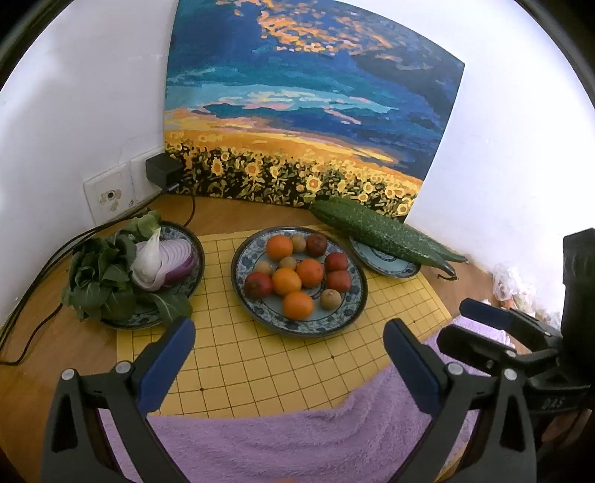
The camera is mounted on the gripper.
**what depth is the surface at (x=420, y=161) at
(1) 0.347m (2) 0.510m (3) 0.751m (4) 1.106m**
(1)

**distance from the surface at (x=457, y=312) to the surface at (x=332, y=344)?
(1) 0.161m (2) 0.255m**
(2)

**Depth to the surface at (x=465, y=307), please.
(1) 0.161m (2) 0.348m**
(1)

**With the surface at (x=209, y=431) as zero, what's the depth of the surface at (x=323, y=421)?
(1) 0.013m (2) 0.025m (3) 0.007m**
(2)

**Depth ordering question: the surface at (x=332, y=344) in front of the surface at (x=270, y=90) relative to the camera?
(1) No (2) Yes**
(2)

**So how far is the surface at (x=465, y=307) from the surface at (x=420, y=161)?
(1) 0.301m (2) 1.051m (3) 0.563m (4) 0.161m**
(1)

